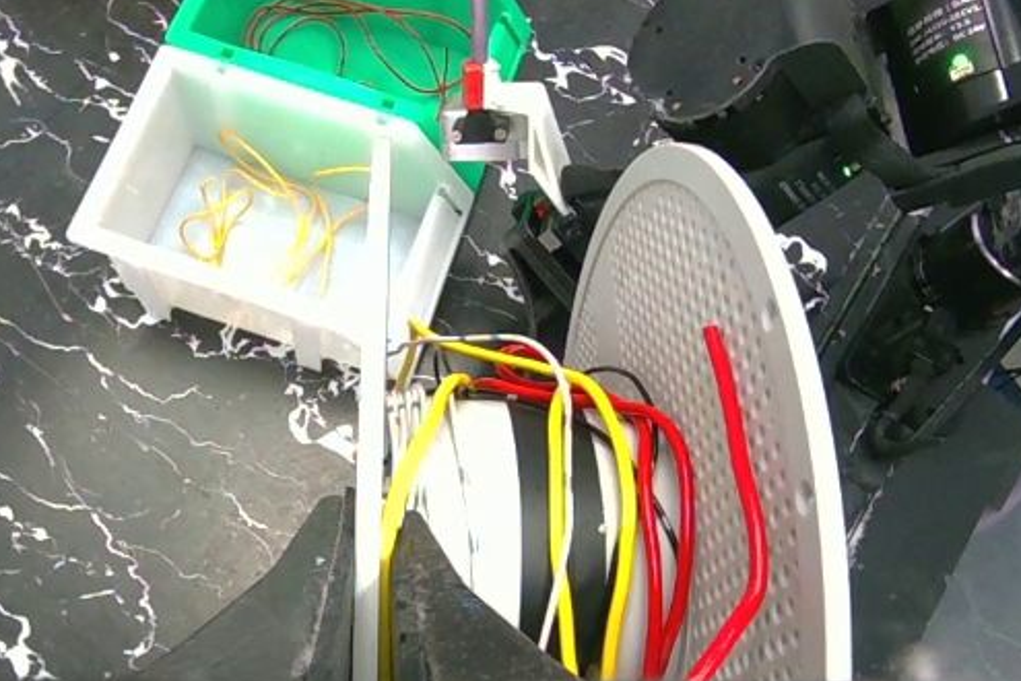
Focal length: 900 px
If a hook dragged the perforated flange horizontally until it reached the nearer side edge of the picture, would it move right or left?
right
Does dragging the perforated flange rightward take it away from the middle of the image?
yes
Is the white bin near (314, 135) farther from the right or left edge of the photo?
right
